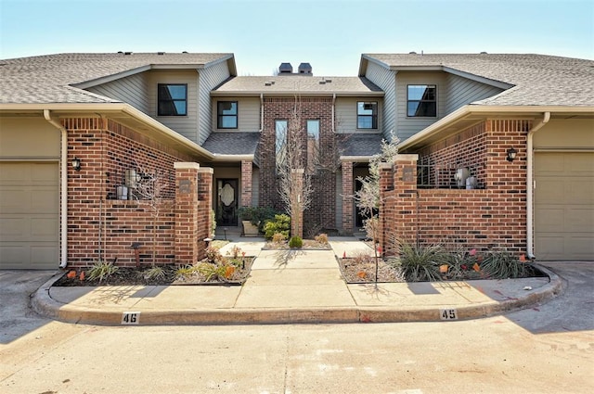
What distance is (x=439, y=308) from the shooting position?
4.63 meters

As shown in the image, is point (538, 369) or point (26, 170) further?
point (26, 170)

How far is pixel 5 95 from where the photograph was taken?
6848 mm

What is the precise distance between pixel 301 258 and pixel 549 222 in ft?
17.6

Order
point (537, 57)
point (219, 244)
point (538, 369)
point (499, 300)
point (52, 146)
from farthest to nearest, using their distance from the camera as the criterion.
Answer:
point (537, 57) > point (219, 244) > point (52, 146) > point (499, 300) > point (538, 369)

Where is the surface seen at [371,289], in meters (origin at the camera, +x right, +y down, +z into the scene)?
(1.21, 1.50, 5.50)

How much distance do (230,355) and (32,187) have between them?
597cm

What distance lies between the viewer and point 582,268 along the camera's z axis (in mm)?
6602

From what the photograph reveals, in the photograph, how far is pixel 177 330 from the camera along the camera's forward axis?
432 cm

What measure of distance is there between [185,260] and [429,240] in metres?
4.84

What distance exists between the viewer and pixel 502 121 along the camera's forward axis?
271 inches

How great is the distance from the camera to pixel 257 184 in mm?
15125

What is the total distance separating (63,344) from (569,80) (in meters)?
11.9

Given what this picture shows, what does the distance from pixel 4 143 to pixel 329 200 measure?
435 inches

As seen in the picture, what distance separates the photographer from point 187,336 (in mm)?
4094

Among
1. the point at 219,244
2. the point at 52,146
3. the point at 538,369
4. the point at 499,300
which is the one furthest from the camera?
the point at 219,244

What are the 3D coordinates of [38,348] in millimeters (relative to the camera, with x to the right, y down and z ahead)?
(-2909, 1703, 3820)

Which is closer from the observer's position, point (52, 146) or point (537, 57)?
point (52, 146)

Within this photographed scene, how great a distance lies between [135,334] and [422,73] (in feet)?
45.7

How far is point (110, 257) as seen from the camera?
21.6 ft

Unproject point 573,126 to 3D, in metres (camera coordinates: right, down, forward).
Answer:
(5.74, -1.47, 7.06)

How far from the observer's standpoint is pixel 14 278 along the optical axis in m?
6.30

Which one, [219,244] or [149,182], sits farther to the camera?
[219,244]
